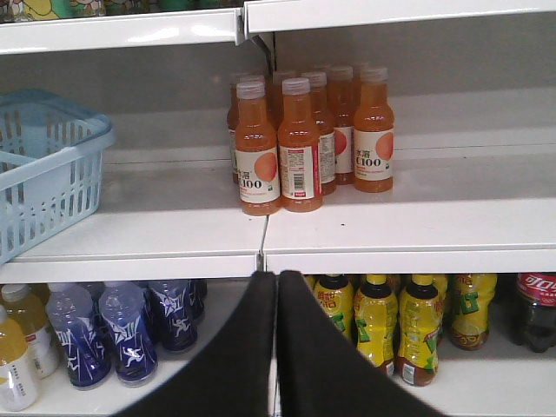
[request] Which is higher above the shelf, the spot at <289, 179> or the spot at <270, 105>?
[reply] The spot at <270, 105>
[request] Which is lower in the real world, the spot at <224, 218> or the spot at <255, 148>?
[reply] The spot at <224, 218>
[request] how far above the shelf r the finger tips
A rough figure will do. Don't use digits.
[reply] Twenty-two centimetres
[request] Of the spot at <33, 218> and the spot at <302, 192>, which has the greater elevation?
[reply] The spot at <33, 218>
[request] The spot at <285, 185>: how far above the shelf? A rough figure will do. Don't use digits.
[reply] Four centimetres
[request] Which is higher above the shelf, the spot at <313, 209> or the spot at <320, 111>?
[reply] The spot at <320, 111>
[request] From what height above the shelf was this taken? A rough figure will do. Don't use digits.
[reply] Thirty centimetres
